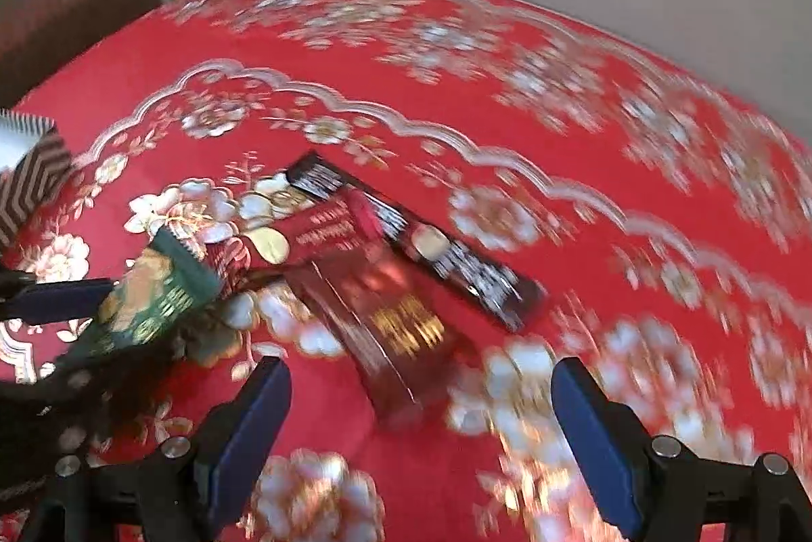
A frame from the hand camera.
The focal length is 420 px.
Compared to 0.09 m, is the dark red snack packet near column 408, row 353 wider?
no
How far apart, point to point, are the dark red snack packet near column 408, row 353 and the green packet near column 167, row 282 in m? Leave out the unit.
0.107
